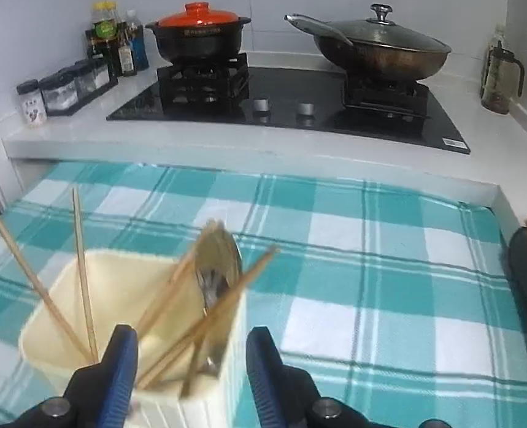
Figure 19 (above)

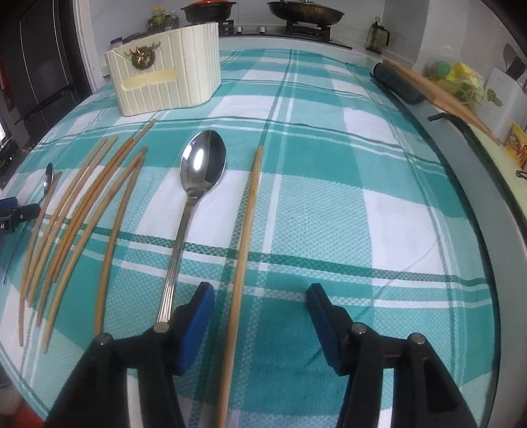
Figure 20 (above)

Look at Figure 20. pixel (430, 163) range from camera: 8in.
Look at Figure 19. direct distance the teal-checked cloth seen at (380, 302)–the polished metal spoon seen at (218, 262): 9in.
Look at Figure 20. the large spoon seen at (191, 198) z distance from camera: 6in.
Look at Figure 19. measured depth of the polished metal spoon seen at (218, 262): 11in.
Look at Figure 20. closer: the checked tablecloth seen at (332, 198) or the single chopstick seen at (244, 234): The single chopstick.
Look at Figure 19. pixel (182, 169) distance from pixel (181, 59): 12in.
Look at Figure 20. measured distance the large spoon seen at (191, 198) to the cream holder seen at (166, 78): 8in.
